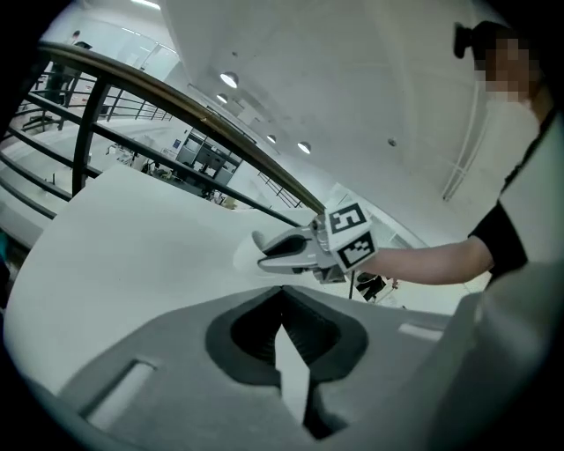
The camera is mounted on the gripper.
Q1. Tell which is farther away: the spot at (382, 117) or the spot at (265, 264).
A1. The spot at (382, 117) is more distant.

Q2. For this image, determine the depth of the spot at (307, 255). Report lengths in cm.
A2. 21.1 centimetres.

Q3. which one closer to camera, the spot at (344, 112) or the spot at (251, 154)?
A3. The spot at (251, 154) is closer.

